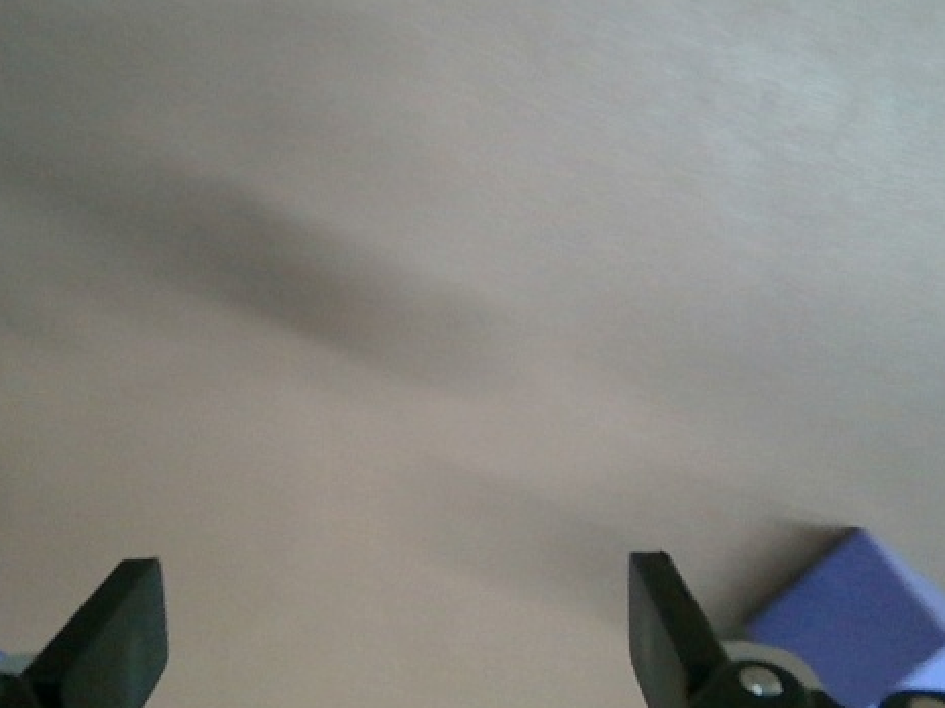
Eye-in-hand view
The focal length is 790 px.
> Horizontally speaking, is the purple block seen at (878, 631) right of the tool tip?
Yes.
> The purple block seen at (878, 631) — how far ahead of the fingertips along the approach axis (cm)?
8.6
